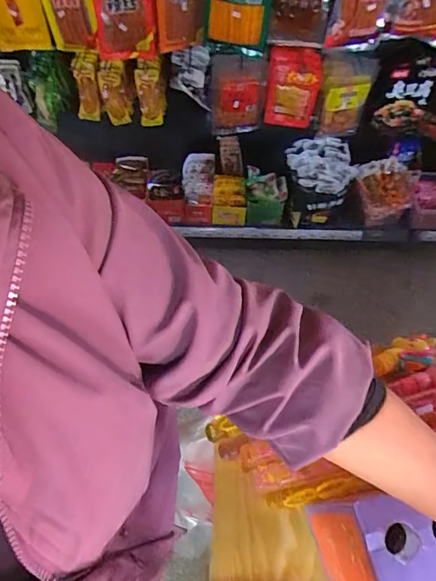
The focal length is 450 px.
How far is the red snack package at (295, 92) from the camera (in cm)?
145.6
